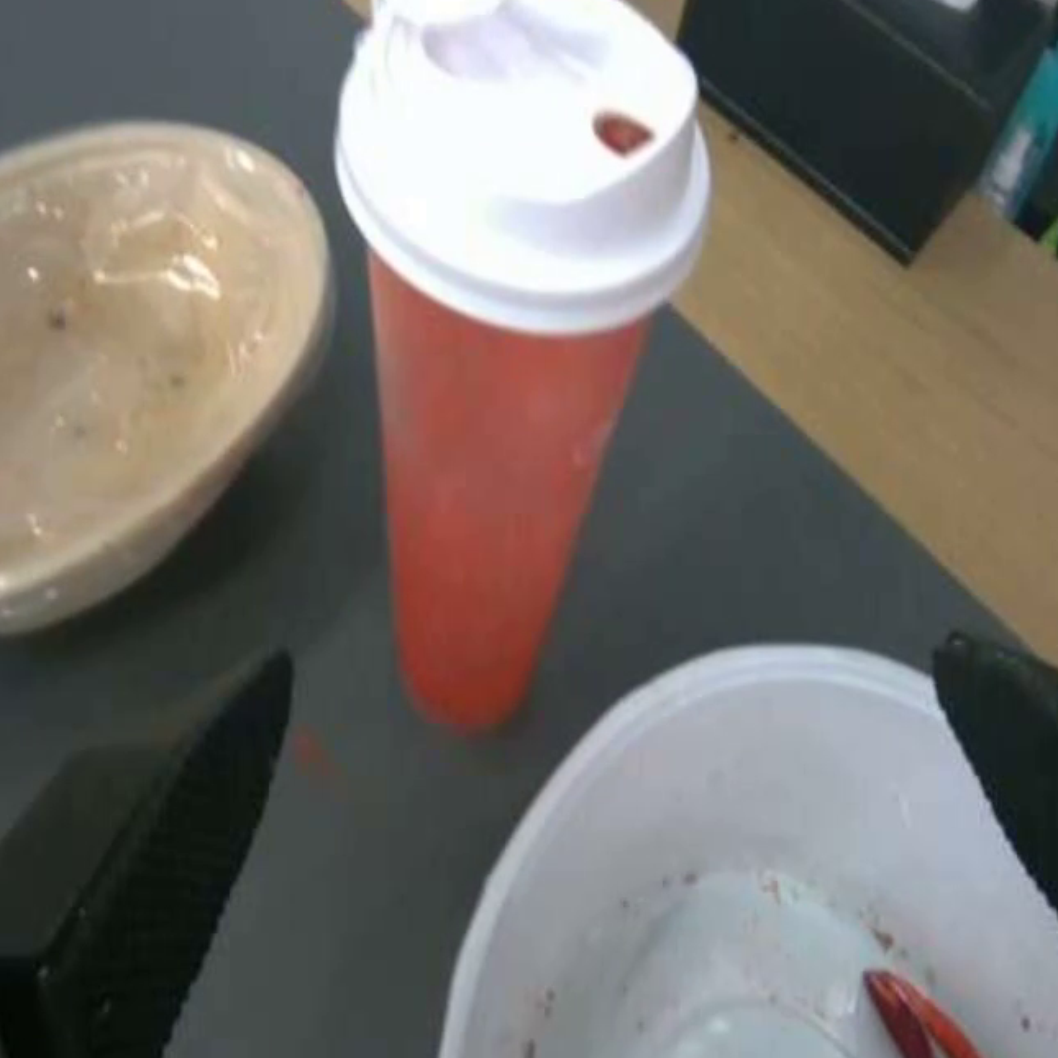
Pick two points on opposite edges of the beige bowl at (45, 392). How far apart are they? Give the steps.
True size ≈ 17.0 cm
Edges: (45, 140), (45, 627)
Size in the image = 627 - 140 = 487 px
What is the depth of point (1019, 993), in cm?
26.4
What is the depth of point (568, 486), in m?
0.227
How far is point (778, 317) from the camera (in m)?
0.466
